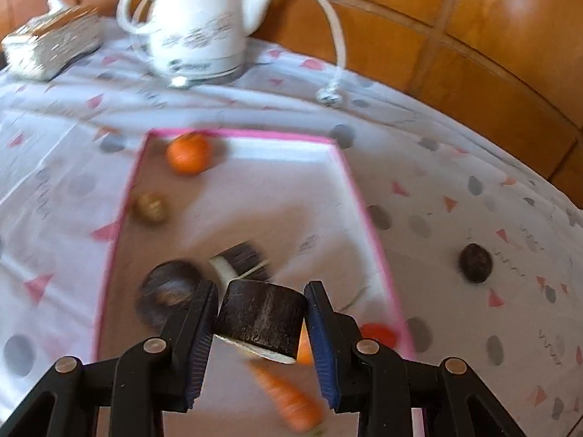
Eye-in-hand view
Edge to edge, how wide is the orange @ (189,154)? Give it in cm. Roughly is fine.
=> Best guess: 4 cm.
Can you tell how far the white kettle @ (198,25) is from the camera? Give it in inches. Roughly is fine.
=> About 13 in from the camera.
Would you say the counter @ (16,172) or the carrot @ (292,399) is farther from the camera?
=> The more distant is the counter.
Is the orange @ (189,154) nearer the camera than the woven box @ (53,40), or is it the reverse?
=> The orange, I think.
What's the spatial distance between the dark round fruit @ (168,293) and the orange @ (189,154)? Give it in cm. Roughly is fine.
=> Around 13 cm, point to point.
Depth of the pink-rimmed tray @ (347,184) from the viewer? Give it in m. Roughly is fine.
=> Somewhere near 0.26 m.
